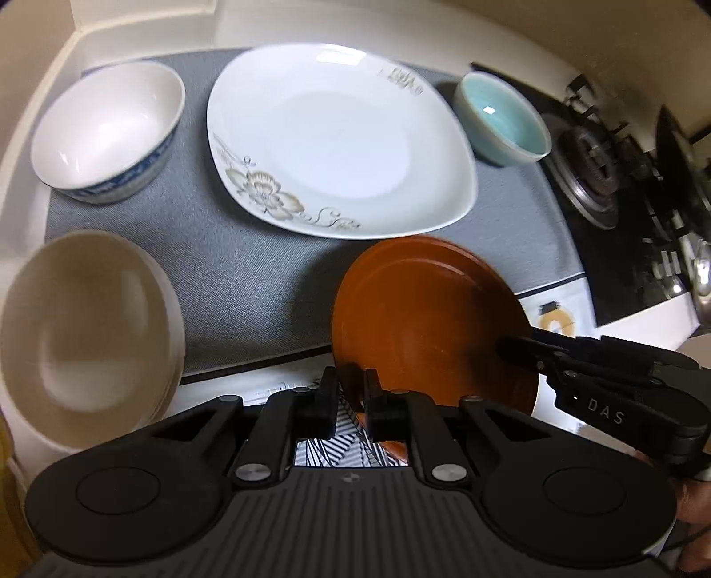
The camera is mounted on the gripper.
pixel [508, 443] depth value: 6.7 cm
camera range to pixel [425, 362]: 19.2 cm
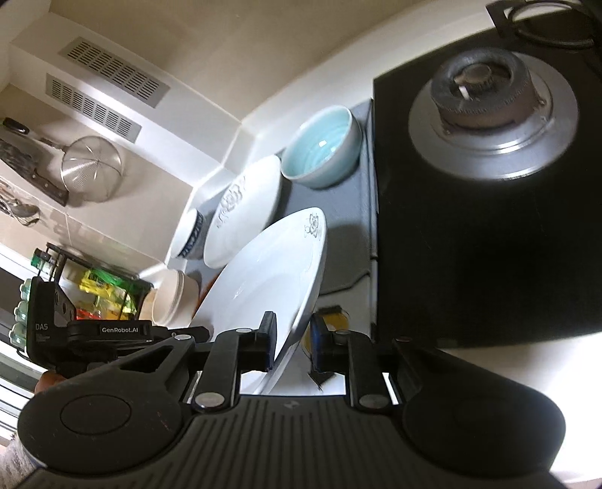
pixel [267, 40] depth value: 43.1 cm
camera range to pixel [87, 399]: 4.5 cm
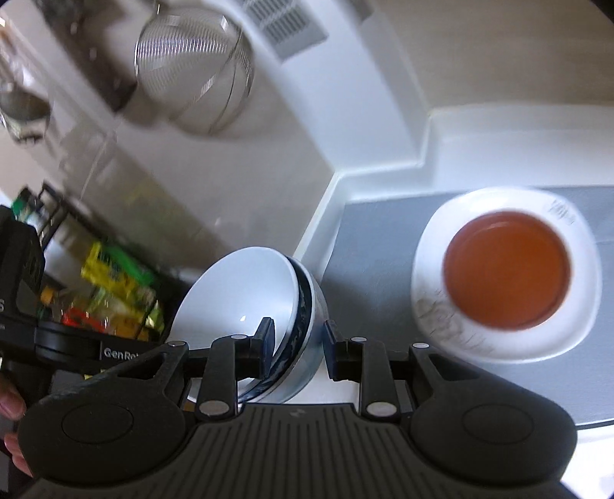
pixel [298, 194] depth value: 40.2 cm
camera range to pixel [448, 86]: 36.6 cm
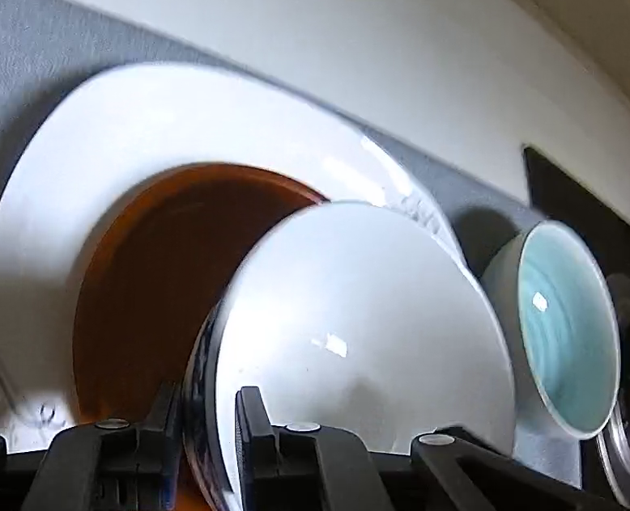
pixel [372, 63] depth value: 35.4 cm
camera range to pixel [31, 396]: 15.4 cm
